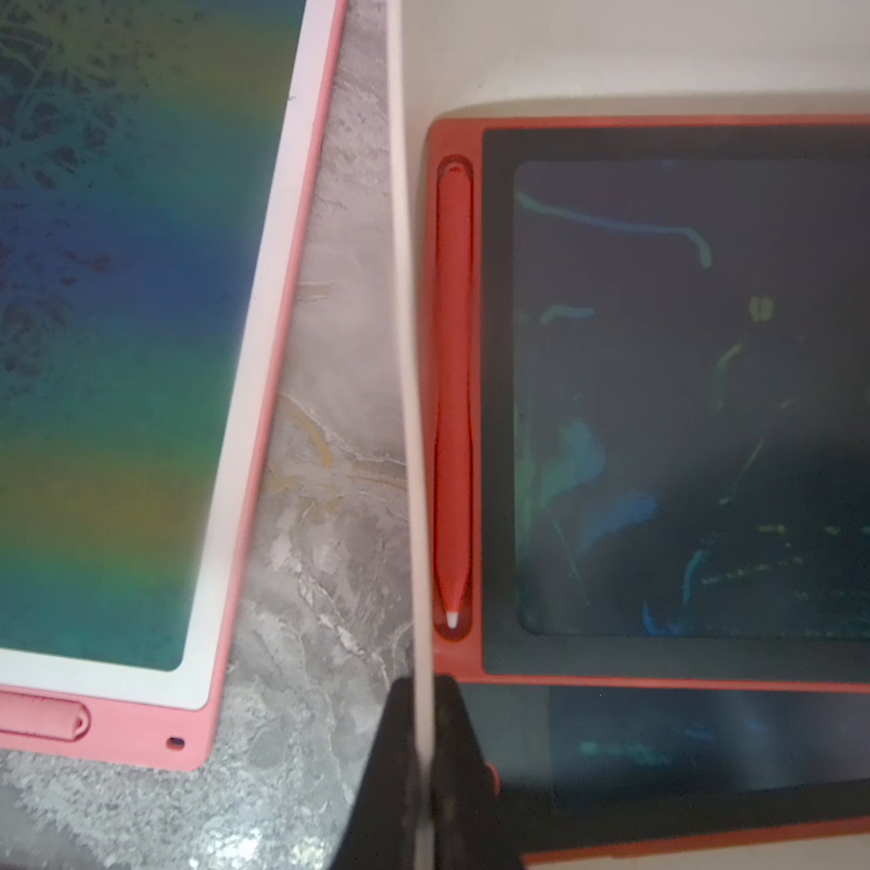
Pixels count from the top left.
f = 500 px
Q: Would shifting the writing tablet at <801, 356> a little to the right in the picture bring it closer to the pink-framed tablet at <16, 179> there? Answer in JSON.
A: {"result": "no"}
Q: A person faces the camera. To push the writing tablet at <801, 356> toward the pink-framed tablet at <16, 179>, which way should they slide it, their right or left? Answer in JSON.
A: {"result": "right"}
